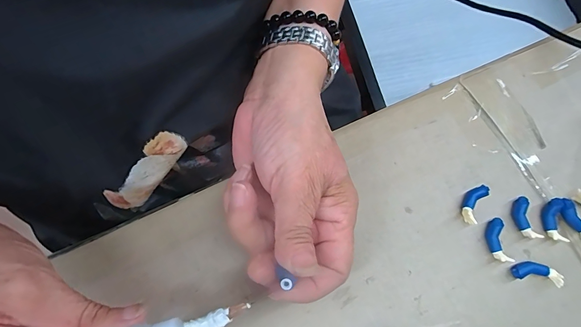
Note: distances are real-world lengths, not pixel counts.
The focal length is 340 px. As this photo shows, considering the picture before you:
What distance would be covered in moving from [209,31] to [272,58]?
0.044 m

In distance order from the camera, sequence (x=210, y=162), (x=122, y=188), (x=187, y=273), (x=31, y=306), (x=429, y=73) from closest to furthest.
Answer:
(x=31, y=306)
(x=122, y=188)
(x=187, y=273)
(x=210, y=162)
(x=429, y=73)

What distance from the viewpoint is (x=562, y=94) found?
0.271 m

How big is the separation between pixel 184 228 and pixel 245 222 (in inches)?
2.81

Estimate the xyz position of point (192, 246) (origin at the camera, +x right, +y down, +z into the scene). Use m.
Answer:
(-0.068, 0.058, 0.238)

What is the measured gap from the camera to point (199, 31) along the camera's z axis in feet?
0.624

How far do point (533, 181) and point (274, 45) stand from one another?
0.695 feet

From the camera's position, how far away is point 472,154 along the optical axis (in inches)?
10.02

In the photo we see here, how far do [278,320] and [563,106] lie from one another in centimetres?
27.1

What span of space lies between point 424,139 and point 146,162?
197mm

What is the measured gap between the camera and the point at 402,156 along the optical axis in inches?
10.07

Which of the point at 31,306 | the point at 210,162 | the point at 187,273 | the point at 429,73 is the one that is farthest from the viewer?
the point at 429,73

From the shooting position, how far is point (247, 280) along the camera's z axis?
223 millimetres

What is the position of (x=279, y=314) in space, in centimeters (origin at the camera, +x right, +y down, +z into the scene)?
(-0.7, 9.9, 22.4)

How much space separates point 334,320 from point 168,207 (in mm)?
141

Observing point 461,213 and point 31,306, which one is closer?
point 31,306

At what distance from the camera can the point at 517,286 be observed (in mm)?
228

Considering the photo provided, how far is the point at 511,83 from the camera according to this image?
10.74 inches

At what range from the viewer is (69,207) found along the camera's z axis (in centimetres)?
23.1

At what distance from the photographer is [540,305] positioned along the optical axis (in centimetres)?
22.6

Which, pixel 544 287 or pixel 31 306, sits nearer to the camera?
pixel 31 306

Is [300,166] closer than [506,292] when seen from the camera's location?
Yes

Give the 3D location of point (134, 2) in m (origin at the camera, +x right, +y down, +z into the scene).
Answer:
(-0.074, -0.077, 0.163)
